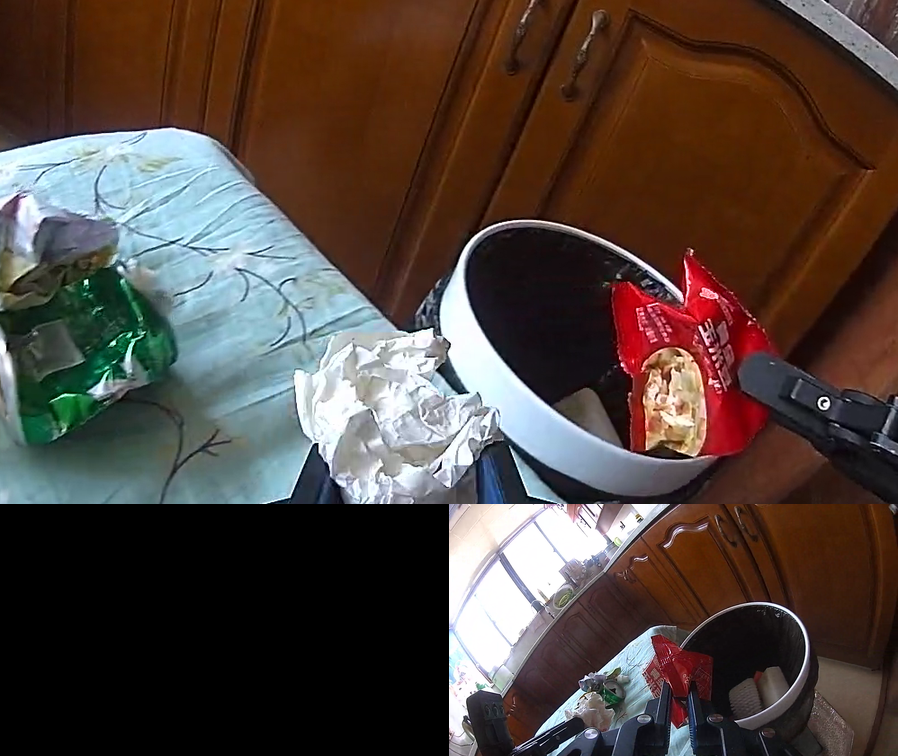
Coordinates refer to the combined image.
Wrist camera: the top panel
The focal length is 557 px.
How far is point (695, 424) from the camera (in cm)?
22.3
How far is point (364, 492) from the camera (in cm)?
10.5
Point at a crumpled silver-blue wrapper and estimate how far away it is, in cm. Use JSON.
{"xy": [17, 247], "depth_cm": 17.6}
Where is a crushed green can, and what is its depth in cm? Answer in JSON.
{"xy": [70, 355], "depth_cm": 19.6}
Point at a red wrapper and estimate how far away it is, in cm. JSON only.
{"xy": [686, 374], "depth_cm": 22.0}
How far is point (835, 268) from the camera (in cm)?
51.5
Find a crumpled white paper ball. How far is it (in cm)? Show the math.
Pixel: (398, 436)
Edge pixels: (332, 477), (502, 437)
Size in the image = √((502 − 332)² + (477 − 437)²) = 175 px
Actual size ≈ 3.5 cm
Depth = focal length × actual size ÷ size in the image = 557 × 3.5 ÷ 175 = 11.1 cm
